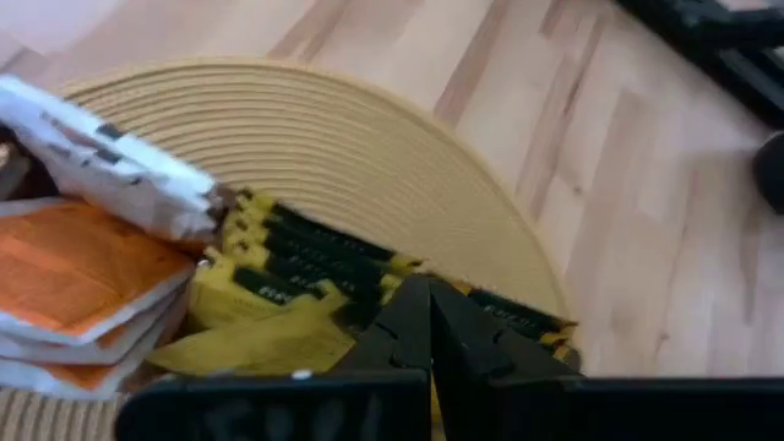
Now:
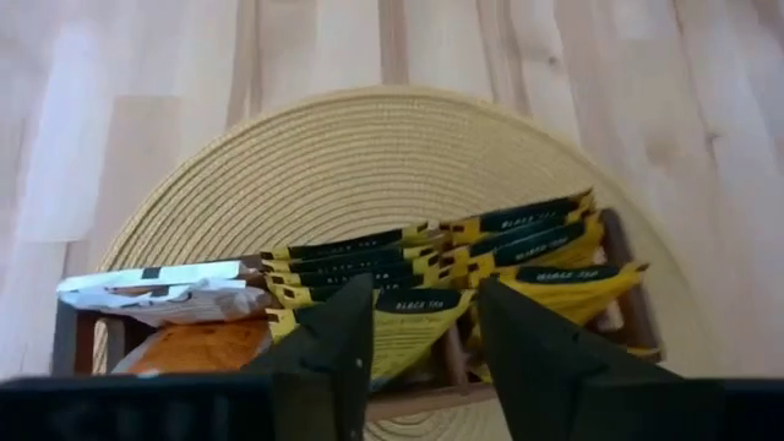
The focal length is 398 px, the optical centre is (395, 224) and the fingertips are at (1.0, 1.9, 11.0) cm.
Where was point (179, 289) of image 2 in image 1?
[130, 168]
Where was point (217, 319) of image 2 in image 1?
[138, 225]
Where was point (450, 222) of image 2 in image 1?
[440, 275]
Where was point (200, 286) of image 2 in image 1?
[156, 178]
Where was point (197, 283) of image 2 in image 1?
[156, 174]
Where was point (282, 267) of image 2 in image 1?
[256, 215]
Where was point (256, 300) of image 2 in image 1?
[197, 231]
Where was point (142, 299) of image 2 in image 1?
[81, 151]
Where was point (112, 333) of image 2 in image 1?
[9, 167]
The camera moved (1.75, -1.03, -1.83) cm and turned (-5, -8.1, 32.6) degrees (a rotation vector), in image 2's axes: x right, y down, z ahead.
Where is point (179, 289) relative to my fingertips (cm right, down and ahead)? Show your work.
Same point in image 1: (130, 168)
Lens distortion: small
Without the rotation = (130, 168) rotated by (5, 8.1, -32.6) degrees = (204, 266)
Disparity in x = 204 - 179 = 25 px
Pixels from centre = 204 - 395 = -191 px
Depth = (focal length * move right - pixels from centre * move ahead) / disparity = (398 * 1.75 - (-191) * (-1.83)) / 25 = (696.5 - 349.53) / 25 = 346.97 / 25 = 13.9 cm
Right of the camera = (x - centre x) * depth / focal length = (179 - 395) * 13.9 / 398 = -7.5 cm
Down from the camera = (y - centre y) * depth / focal length = (289 - 224) * 13.9 / 398 = 2.3 cm
Offset = (right, down, depth) - fingertips = (-7.5, 2.3, 13.9) - (1.0, 1.9, 11.0) = (-8.5, 0.4, 2.9) cm
Would closing now pinch that exact spot? no
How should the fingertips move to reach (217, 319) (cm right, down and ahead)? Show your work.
Same point in image 1: (138, 225)
Lens distortion: small
Without the rotation = (138, 225) rotated by (5, 8.1, -32.6) degrees = (239, 306)
Disparity in x = 239 - 217 = 22 px
Pixels from centre = 239 - 395 = -156 px
Depth = (focal length * move right - pixels from centre * move ahead) / disparity = (398 * 1.75 - (-156) * (-1.83)) / 22 = (696.5 - 285.48) / 22 = 411.02 / 22 = 18.7 cm
Right of the camera = (x - centre x) * depth / focal length = (217 - 395) * 18.7 / 398 = -8.4 cm
Down from the camera = (y - centre y) * depth / focal length = (319 - 224) * 18.7 / 398 = 4.5 cm
Offset = (right, down, depth) - fingertips = (-8.4, 4.5, 18.7) - (1.0, 1.9, 11.0) = (-9.4, 2.6, 7.7) cm
Would closing now pinch that exact spot? no
